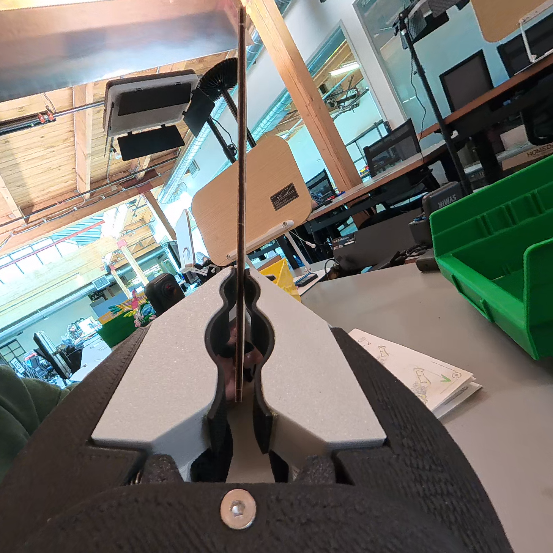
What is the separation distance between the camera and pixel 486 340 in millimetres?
299

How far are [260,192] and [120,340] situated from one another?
872mm

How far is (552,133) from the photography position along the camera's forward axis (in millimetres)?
1959

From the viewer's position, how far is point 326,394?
74 millimetres

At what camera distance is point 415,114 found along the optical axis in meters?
3.800

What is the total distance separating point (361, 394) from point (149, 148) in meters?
1.133

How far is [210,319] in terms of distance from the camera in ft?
0.317

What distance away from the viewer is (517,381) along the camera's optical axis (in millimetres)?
242

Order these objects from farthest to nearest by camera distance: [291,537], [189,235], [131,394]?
[189,235]
[131,394]
[291,537]

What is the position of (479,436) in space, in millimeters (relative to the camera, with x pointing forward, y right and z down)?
(213, 132, 107)

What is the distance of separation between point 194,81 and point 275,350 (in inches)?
41.24

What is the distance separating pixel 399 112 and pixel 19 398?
4356 mm

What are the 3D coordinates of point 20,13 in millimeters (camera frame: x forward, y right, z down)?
(1938, -1691, -1721)

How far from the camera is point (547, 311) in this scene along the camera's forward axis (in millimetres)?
204

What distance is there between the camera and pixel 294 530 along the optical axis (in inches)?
1.80

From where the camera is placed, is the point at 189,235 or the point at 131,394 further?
the point at 189,235

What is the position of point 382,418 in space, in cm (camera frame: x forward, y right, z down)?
(7.0, 2.3, 3.2)

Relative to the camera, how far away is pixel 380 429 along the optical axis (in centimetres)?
6.7

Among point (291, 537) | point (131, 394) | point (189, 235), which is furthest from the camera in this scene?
point (189, 235)

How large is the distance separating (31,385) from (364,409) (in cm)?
46.5

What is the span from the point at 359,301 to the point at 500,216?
0.221 meters

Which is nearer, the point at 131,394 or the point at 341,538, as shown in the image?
the point at 341,538
